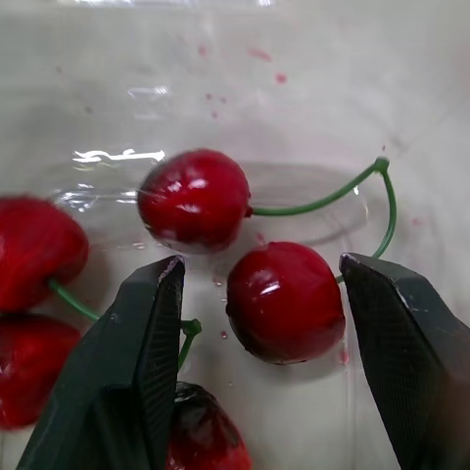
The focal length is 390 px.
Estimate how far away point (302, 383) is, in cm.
10.8
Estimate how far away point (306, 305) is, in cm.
8.7
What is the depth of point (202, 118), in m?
0.123
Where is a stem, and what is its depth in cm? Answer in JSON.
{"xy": [191, 327], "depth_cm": 10.4}
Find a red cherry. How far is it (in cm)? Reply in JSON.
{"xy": [284, 304], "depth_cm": 8.8}
